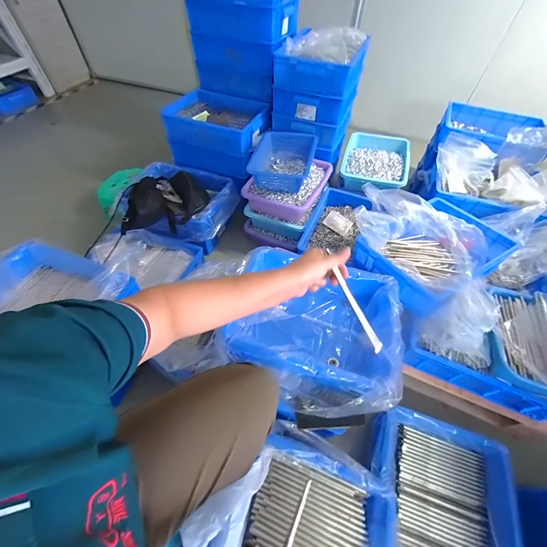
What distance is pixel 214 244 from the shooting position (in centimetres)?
117.0

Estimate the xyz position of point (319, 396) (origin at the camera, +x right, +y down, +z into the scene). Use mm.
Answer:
(112, 296, 620)

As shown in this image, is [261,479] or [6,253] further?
[6,253]

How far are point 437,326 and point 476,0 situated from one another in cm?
184.7

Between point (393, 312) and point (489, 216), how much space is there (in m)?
0.680

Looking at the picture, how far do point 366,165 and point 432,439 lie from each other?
1.079 meters

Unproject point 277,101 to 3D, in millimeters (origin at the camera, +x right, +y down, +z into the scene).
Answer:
(17, -728, 1085)

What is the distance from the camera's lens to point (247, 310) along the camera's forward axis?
421 mm

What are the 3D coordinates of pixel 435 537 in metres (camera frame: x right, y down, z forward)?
(0.399, 0.647, 0.631)

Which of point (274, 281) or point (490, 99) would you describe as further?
point (490, 99)

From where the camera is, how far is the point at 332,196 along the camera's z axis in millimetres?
1170

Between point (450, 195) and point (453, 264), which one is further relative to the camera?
point (450, 195)

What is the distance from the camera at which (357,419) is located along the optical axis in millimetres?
595

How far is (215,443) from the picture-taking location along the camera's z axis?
395 mm

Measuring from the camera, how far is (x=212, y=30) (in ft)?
3.573

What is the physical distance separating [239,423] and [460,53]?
7.286 feet

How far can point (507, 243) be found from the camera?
0.816m

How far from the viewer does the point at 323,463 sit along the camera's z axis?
566mm

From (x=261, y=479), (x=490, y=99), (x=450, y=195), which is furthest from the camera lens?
(x=490, y=99)

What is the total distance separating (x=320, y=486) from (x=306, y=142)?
1191 millimetres

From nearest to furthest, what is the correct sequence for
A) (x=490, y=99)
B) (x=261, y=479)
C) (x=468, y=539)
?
1. (x=261, y=479)
2. (x=468, y=539)
3. (x=490, y=99)

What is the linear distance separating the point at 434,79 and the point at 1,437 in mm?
2346

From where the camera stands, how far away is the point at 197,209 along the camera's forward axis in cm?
102.6
